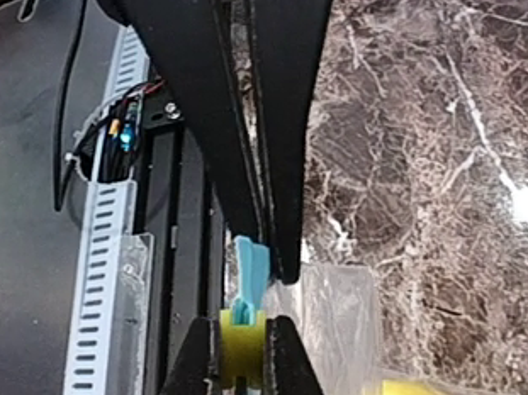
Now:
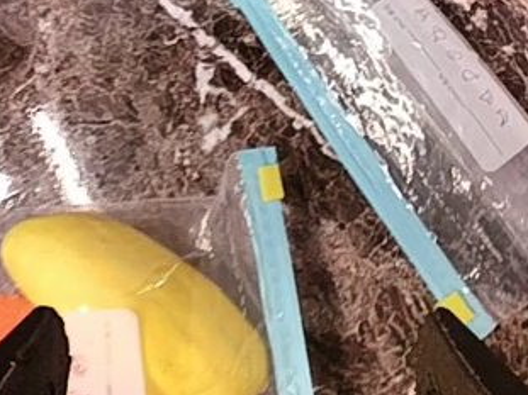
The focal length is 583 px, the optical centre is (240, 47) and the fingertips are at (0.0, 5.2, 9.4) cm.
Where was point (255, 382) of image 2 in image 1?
out of view
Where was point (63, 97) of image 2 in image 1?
[425, 281]
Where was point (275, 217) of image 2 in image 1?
out of view
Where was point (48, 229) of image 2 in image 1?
[405, 394]
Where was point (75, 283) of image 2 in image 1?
out of view
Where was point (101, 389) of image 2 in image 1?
out of view
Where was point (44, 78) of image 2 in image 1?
[412, 260]
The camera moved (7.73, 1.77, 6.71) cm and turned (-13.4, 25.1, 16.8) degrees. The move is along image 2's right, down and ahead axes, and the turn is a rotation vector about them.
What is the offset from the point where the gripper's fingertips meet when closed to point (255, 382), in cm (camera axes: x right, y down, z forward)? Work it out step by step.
In image 1: out of view, so can't triangulate
Estimated depth: about 19.8 cm
Right of the camera: about 0.6 cm
Down from the camera: about 12.8 cm
Offset = (right, down, depth) - fingertips = (0.6, 12.8, 19.8) - (0.0, 5.2, 9.4) = (0.6, 7.6, 10.4) cm
Between the fingers? no
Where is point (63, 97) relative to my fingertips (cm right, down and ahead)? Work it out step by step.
In image 1: (425, 281)
Lens distortion: too large to triangulate
Estimated depth: about 29.3 cm
Right of the camera: about -9.2 cm
Down from the camera: about 2.6 cm
Offset = (right, down, depth) - fingertips = (-9.2, 2.6, 29.3) - (0.0, 5.2, 9.4) = (-9.2, -2.6, 19.9) cm
Between the fingers? no
